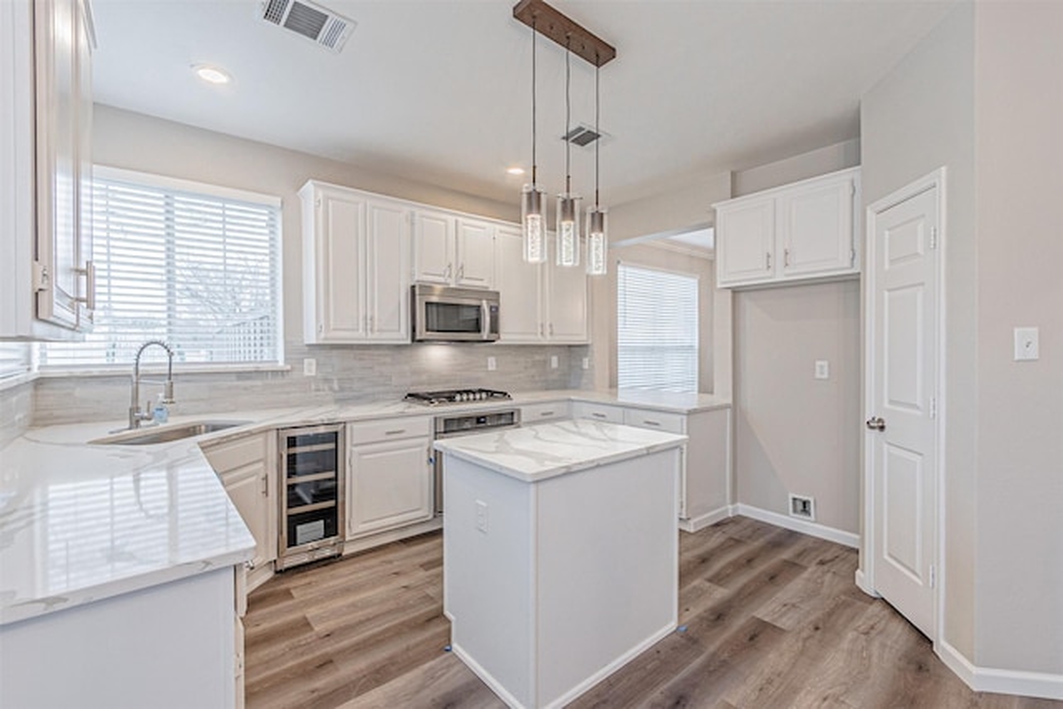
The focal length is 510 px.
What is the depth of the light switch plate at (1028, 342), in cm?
192.4
